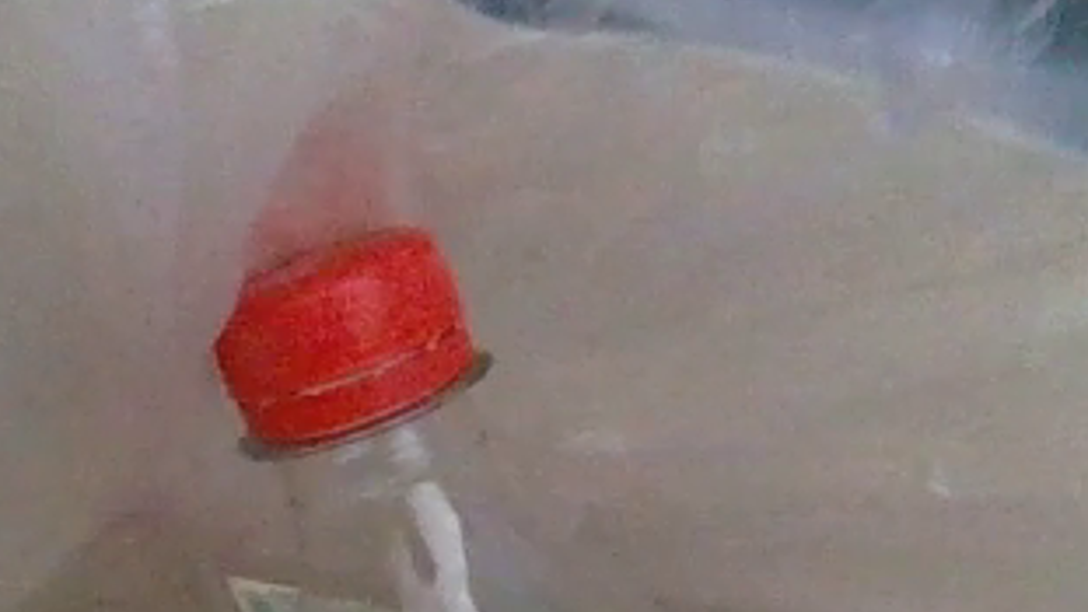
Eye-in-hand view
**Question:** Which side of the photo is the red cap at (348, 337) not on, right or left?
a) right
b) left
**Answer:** a

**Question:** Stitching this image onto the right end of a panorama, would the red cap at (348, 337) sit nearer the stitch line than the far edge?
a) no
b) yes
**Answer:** b

